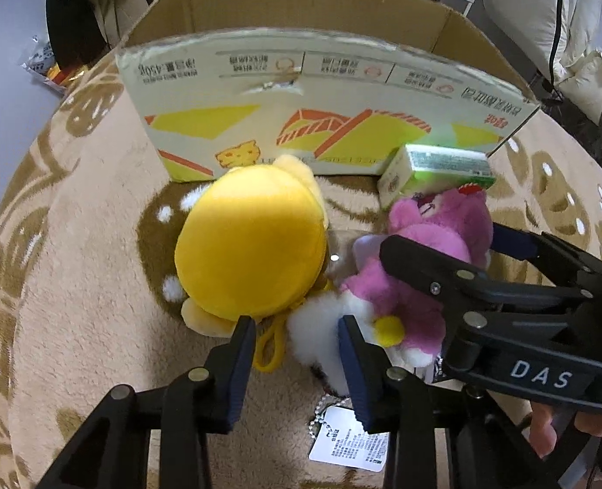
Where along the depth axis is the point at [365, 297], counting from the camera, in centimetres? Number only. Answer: 12.1
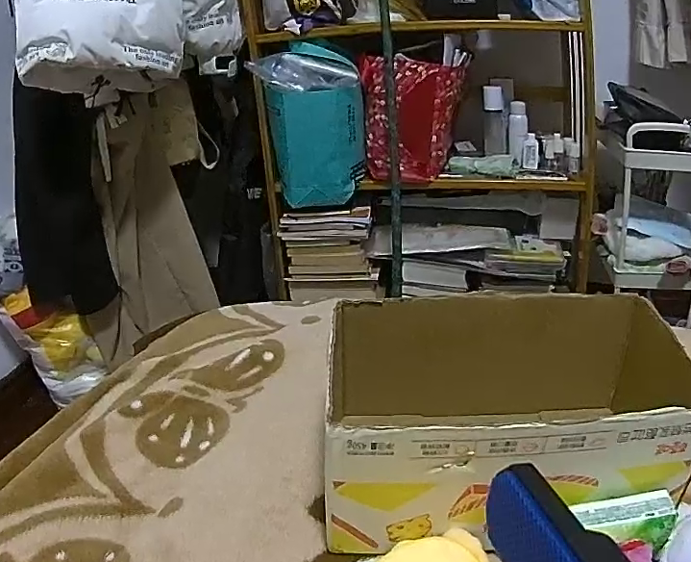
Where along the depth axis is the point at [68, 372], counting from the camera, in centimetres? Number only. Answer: 118.4
